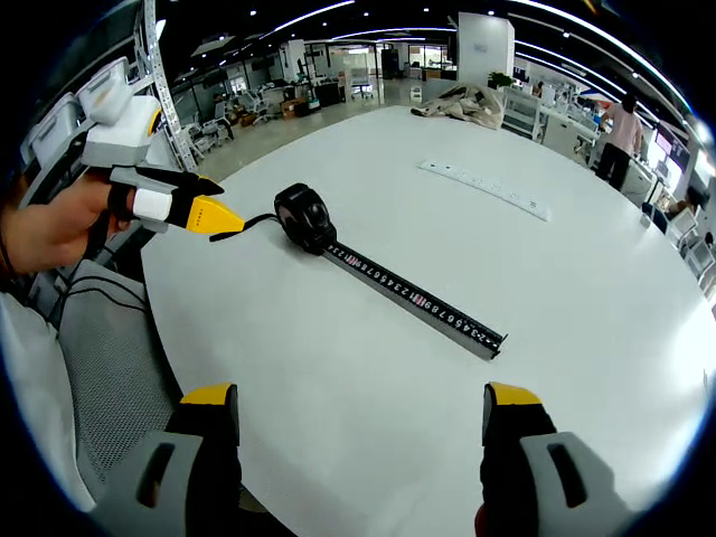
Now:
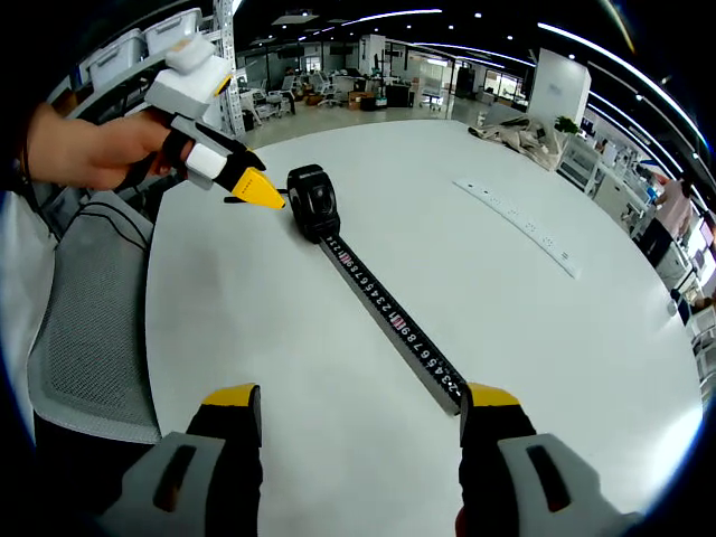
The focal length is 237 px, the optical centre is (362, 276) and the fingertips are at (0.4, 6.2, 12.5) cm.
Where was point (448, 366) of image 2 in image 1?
[472, 322]
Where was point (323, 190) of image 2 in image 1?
[317, 205]
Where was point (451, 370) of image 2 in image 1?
[475, 324]
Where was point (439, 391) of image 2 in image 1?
[471, 343]
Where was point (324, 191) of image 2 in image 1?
[318, 206]
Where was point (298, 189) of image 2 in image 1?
[291, 210]
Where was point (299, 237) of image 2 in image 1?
[301, 254]
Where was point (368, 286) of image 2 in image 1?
[382, 278]
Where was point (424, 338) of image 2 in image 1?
[445, 305]
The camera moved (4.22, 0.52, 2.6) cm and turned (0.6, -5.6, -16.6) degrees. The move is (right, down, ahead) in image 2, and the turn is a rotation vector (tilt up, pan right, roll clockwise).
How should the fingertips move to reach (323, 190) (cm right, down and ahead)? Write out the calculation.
Match in image 1: (317, 205)
Lens distortion: small
With the camera's turn undone = (317, 205) rotated by (-0.6, 5.6, 16.6) degrees = (362, 202)
Shift in x = 362 - 323 = 39 px
Pixels from centre = 362 - 362 = 0 px
Depth = (focal length · move right - pixels from centre · move ahead) / shift = (237 · 4.22 - 0 · 2.6) / 39 = (1000.14 - 0) / 39 = 1000.14 / 39 = 25.6 cm
Right of the camera ≈ -4.4 cm
Down from the camera ≈ -9.8 cm
Offset = (right, down, depth) - fingertips = (-4.4, -9.8, 25.6) - (0.4, 6.2, 12.5) = (-4.8, -16.0, 13.1) cm
Between the fingers? no
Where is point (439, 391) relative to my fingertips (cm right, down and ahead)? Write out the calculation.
Match in image 1: (471, 343)
Lens distortion: too large to triangulate
Depth ≈ 18.0 cm
Right of the camera ≈ 6.6 cm
Down from the camera ≈ 9.9 cm
Offset = (right, down, depth) - fingertips = (6.6, 9.9, 18.0) - (0.4, 6.2, 12.5) = (6.2, 3.7, 5.5) cm
Between the fingers? no
